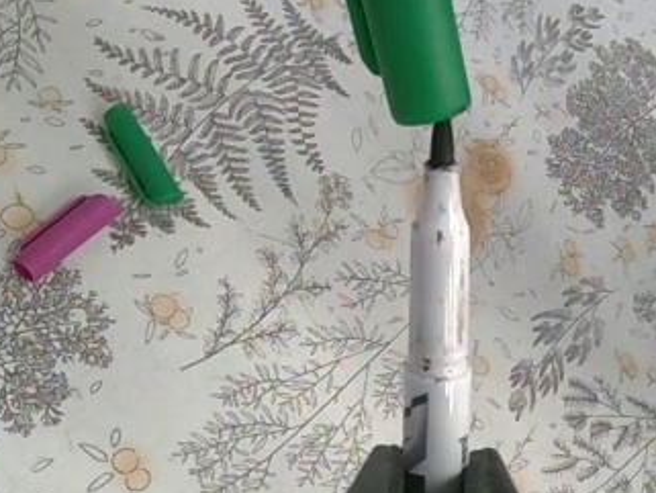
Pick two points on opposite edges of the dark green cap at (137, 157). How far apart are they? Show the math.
Real size ≈ 4.2 cm
Opposite edges: (108, 110), (167, 204)
Size in pixels = sqrt((167 - 108)^2 + (204 - 110)^2) = 111 px
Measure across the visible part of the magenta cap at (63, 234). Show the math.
Real size ≈ 4.3 cm
Opposite edges: (19, 271), (110, 196)
Size in pixels = sqrt((110 - 19)^2 + (271 - 196)^2) = 118 px
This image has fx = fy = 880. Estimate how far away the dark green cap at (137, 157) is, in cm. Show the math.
Depth = focal length * real size / size in pixels = 880 * 4.2 / 111 = 33.3 cm
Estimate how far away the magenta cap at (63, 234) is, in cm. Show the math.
Depth = focal length * real size / size in pixels = 880 * 4.3 / 118 = 32.1 cm
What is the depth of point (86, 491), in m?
0.304
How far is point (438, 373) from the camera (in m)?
0.121
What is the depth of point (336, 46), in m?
0.420
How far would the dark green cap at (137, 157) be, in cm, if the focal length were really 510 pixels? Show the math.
Depth = focal length * real size / size in pixels = 510 * 4.2 / 111 = 19.3 cm
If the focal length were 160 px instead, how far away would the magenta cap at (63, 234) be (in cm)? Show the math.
Depth = focal length * real size / size in pixels = 160 * 4.3 / 118 = 5.8 cm
